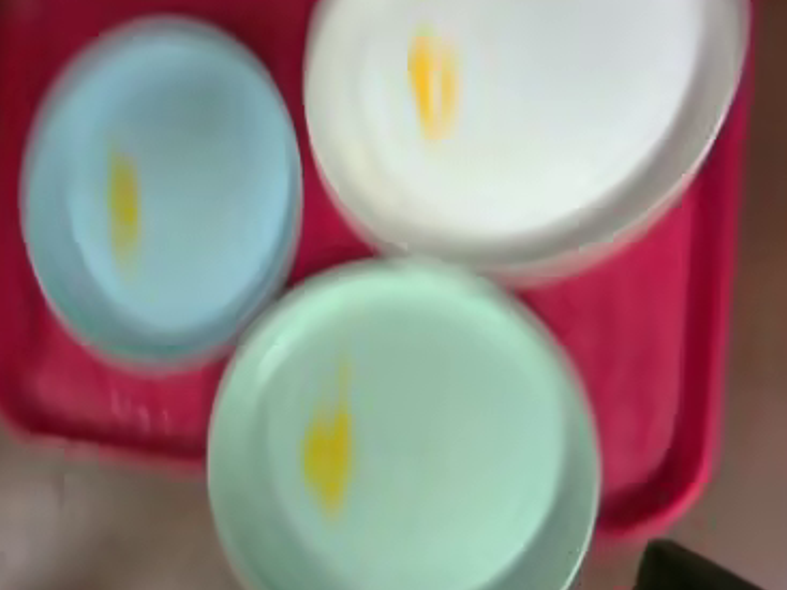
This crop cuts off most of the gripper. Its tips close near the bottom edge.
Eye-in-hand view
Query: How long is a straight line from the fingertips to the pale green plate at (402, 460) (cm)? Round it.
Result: 25 cm
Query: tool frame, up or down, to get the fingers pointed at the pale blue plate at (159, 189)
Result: Down
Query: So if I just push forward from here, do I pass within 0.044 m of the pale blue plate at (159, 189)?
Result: No
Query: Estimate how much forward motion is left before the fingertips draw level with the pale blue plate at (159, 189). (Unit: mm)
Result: 339 mm
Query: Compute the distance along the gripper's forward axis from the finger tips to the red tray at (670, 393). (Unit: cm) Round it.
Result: 19 cm
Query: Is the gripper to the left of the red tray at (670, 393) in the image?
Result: Yes
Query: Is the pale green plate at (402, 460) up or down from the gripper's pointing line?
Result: Down
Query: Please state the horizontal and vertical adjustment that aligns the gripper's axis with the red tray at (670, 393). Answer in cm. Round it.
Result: Right by 16 cm, down by 9 cm
